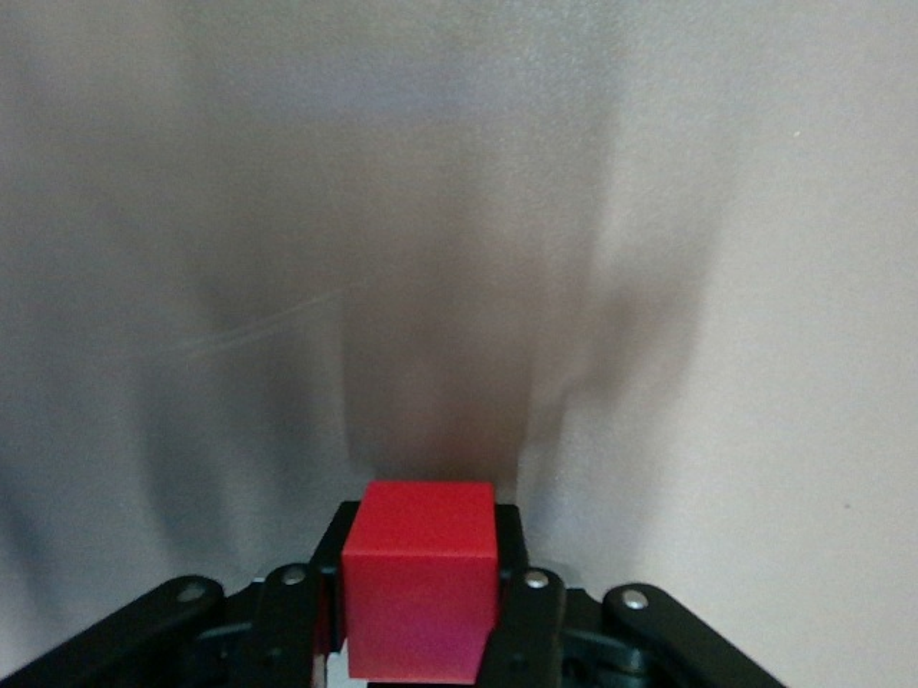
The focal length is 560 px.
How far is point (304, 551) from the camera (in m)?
0.173
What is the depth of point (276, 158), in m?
0.130
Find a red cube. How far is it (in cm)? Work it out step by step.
Location: (419, 559)
Edge pixels: (344, 582), (497, 582)
Span in pixels = 497 - 344 = 153 px
Real span: about 3.1 cm
Distance = focal length * real span / span in pixels = 560 * 3.1 / 153 = 11.3 cm
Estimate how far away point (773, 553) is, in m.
0.165
